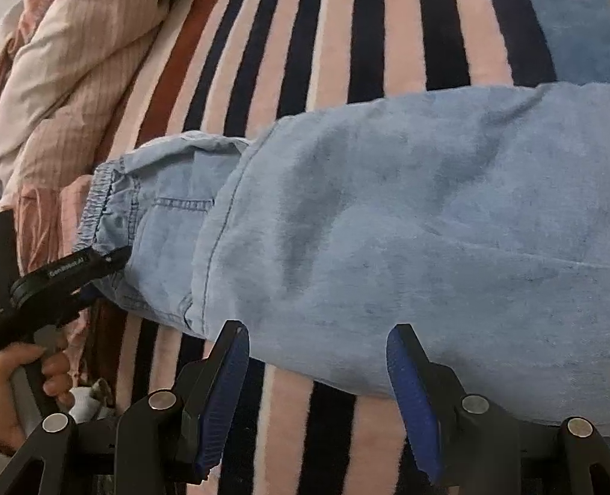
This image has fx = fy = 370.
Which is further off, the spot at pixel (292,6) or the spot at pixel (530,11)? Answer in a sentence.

Between the spot at pixel (292,6) and the spot at pixel (530,11), the object deeper in the scene is the spot at pixel (292,6).

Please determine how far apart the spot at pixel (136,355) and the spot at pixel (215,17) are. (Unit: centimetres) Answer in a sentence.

The straight-line distance between the spot at pixel (136,355) and the spot at pixel (215,17) is 45.0 cm.

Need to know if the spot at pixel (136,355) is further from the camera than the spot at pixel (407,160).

yes

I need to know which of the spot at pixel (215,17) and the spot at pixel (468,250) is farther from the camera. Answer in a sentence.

Of the spot at pixel (215,17) and the spot at pixel (468,250), the one with the larger depth is the spot at pixel (215,17).

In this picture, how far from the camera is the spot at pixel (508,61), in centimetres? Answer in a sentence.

From the viewpoint of this photo, the spot at pixel (508,61) is 20.1 cm away.

